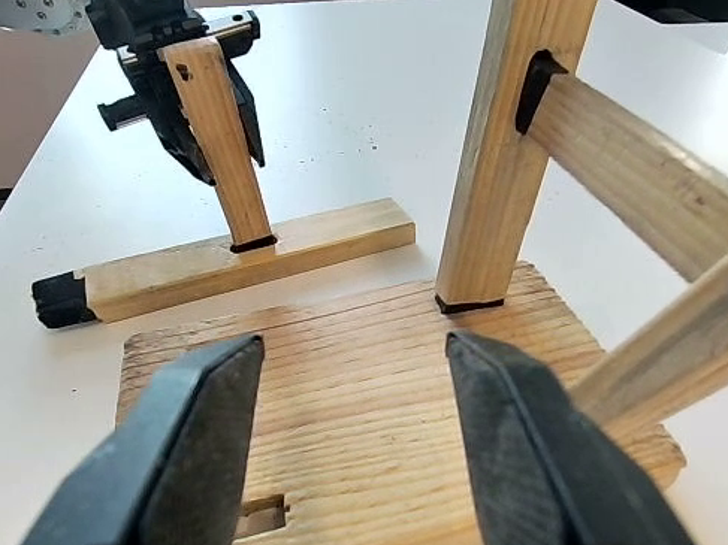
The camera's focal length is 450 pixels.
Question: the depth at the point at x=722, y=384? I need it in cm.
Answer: Approximately 11.4 centimetres.

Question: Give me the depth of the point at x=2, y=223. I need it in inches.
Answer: Approximately 14.0 inches.

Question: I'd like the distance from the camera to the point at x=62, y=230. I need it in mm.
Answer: Roughly 345 millimetres from the viewpoint.

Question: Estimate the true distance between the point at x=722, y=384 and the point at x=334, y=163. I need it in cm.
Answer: My estimate is 33.4 centimetres.

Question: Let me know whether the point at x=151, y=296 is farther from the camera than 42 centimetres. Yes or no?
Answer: No.

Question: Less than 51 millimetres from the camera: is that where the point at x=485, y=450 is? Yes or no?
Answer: No.

